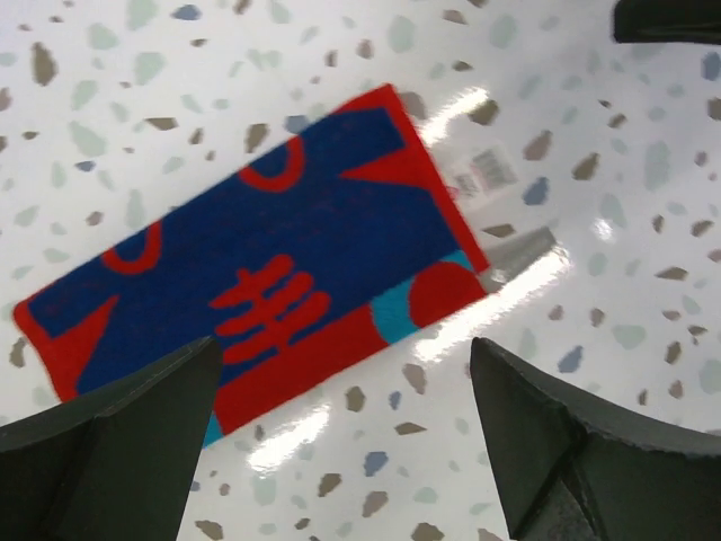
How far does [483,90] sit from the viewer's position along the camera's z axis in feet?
0.832

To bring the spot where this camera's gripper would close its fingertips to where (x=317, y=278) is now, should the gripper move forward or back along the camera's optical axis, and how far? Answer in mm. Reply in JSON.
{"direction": "forward", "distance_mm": 101}

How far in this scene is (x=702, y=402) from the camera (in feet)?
0.863

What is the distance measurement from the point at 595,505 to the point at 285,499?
24.7 centimetres

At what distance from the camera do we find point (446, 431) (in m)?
0.269

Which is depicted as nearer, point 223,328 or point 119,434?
point 119,434

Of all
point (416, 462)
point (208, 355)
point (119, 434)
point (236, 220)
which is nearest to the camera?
point (119, 434)

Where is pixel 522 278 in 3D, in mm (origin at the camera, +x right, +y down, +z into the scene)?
(92, 3, 261)

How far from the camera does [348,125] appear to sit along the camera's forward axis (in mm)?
239

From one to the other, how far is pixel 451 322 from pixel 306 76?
0.169 meters

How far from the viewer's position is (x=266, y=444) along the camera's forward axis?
0.272 meters

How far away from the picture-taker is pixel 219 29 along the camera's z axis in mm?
255

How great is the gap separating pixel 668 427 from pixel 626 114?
233mm

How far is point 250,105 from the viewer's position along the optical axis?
25.8 cm

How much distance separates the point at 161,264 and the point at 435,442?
0.638ft

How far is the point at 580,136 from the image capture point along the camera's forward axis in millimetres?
254

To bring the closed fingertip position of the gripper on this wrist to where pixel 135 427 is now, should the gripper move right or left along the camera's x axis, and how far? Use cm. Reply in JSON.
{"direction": "left", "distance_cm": 4.1}

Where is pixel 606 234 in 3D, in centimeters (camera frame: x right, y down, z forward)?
(14.1, -2.3, 25.8)

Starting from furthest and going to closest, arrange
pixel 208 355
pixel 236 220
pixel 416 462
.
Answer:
pixel 416 462 → pixel 236 220 → pixel 208 355

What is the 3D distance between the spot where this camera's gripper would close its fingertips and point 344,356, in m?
0.105

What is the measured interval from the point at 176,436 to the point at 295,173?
16.3 cm

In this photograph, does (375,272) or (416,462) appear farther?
(416,462)

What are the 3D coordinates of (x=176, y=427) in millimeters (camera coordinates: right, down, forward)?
(-49, 39, 112)

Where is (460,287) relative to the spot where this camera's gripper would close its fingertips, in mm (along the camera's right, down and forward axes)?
(58, -17, 91)

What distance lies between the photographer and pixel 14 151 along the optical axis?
26.3cm

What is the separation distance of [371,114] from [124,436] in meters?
0.196

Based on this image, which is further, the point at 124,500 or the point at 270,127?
the point at 270,127
